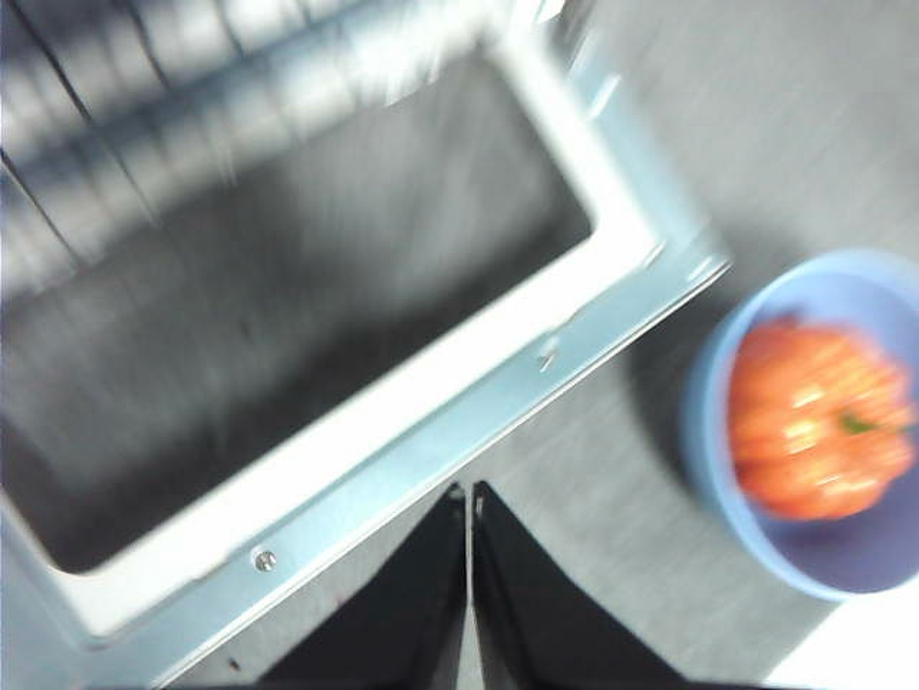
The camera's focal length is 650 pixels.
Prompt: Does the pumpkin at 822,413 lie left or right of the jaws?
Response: Right.

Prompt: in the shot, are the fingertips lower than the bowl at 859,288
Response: Yes.

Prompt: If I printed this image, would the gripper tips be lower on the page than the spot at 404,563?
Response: No.

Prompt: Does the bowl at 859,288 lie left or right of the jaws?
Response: Right.

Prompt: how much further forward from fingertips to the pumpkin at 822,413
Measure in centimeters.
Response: 11.7 cm.

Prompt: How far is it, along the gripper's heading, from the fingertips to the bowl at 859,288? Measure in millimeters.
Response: 163 mm.

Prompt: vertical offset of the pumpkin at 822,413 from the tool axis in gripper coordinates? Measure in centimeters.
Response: Down 4.3 cm.

